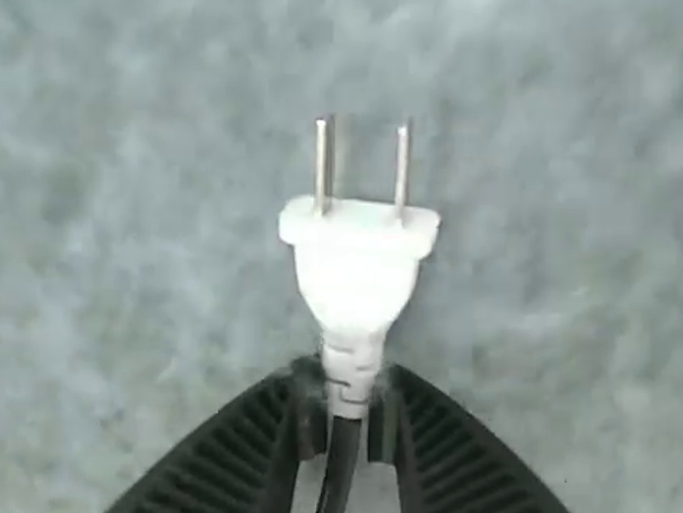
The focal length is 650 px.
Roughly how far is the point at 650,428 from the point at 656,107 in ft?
0.215

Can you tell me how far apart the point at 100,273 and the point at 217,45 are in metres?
0.043

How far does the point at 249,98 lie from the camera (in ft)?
0.358

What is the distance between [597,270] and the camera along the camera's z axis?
121 mm

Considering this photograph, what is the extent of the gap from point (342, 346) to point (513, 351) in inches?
1.39

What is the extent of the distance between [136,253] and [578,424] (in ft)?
0.300

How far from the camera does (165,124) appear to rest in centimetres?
10.9

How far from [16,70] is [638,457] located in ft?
0.446

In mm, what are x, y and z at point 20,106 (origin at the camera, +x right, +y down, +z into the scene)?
(-50, -23, 107)

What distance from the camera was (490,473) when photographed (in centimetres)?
9.4

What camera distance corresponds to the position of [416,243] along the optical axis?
10.3 centimetres

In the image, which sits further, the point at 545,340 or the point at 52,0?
the point at 545,340

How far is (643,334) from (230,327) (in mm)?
80

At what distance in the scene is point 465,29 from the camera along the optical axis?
10.9 centimetres

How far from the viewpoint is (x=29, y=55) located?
105 mm

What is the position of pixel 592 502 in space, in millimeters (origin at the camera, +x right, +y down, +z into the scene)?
(54, 53, 135)

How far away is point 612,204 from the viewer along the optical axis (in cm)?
11.8

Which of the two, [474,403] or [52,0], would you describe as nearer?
[52,0]

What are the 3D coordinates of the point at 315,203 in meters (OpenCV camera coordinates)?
(-0.004, -0.009, 0.108)

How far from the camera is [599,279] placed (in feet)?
0.399
